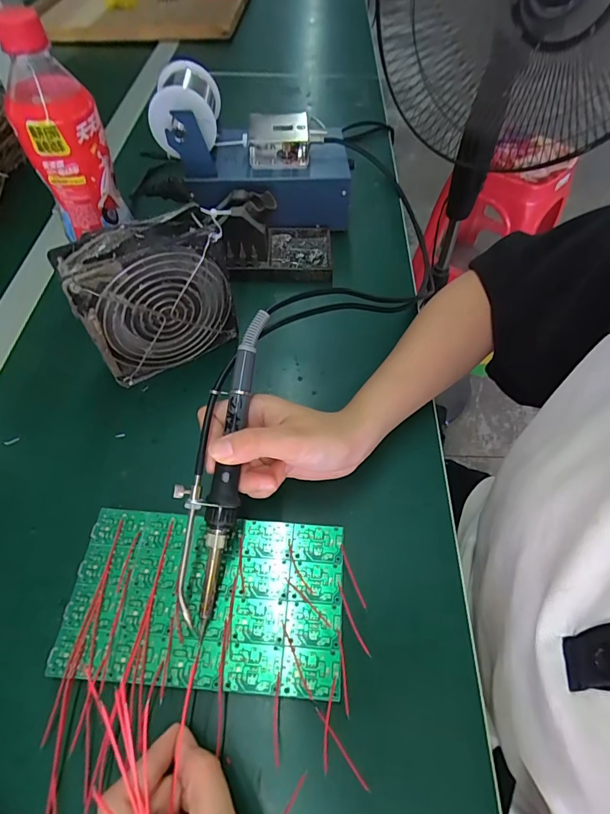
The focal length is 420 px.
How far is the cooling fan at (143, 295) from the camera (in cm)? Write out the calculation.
Edges: (62, 291), (218, 224)
Real size ≈ 14.5 cm
Apparent size = √((218 - 62)² + (291 - 224)²) = 170 px
Distance from the camera = focal length · real size / apparent size = 420 · 14.5 / 170 = 35.8 cm
